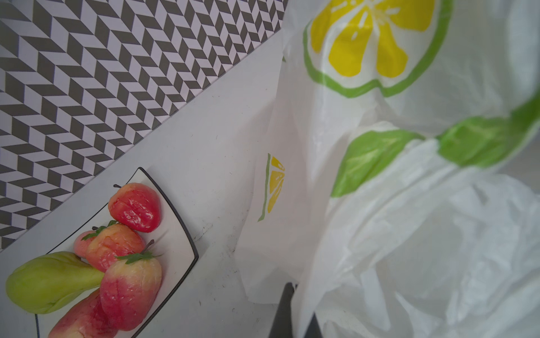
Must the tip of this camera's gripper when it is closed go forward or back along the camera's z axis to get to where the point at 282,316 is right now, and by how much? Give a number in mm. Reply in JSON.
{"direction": "back", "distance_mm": 25}

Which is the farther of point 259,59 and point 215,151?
point 259,59

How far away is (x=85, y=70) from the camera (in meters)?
0.327

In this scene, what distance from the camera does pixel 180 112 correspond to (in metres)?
0.423

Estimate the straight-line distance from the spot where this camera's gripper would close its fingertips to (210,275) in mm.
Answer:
194

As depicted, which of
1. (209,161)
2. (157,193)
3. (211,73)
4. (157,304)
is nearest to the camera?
(157,304)

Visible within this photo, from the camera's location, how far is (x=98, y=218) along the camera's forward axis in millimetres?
344

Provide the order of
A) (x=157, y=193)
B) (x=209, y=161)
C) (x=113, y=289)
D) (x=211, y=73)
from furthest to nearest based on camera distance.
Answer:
(x=211, y=73), (x=209, y=161), (x=157, y=193), (x=113, y=289)

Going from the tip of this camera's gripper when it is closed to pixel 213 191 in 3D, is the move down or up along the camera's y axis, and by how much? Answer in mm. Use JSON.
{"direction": "up", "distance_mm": 37}

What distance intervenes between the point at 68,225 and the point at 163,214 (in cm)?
23.3

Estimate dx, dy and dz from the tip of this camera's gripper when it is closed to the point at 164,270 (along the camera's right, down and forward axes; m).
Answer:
(-0.170, 0.061, 0.162)

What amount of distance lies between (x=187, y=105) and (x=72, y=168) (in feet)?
0.840

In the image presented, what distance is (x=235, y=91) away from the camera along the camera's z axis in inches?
16.22

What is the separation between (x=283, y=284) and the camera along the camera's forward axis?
8.30 inches

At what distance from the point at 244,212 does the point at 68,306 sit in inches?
11.28

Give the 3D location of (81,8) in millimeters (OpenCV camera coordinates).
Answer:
(-320, -251, 293)

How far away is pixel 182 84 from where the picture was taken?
1.425 feet

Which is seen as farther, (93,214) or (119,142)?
(119,142)

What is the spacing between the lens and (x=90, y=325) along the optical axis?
0.676 feet

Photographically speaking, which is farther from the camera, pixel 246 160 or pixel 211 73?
pixel 211 73

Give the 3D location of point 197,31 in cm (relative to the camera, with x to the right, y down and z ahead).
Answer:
(-19.4, -30.1, 40.0)

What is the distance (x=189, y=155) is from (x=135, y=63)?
0.200 meters

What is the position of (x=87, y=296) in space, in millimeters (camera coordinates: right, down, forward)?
(-295, 154, 274)

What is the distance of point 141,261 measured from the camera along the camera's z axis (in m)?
0.222

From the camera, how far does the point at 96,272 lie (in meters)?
0.251

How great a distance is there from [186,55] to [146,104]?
0.133 meters

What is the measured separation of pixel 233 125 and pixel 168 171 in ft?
0.481
